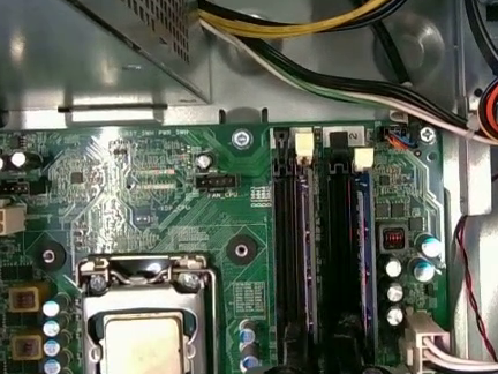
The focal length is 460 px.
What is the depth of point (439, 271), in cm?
17.5
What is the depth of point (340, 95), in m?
0.176
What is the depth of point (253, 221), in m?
0.179
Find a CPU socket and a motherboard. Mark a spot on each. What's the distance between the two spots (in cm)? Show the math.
CPU socket: at (150, 314), depth ≈ 17.3 cm
Motherboard: at (111, 263), depth ≈ 17.5 cm
Offset across the image ≈ 2.5 cm
Depth offset = 17.5 - 17.3 = 0.2 cm
Straight-line distance = sqrt(offset across the image^2 + depth offset^2) = sqrt(2.5^2 + 0.2^2) = 2.5 cm
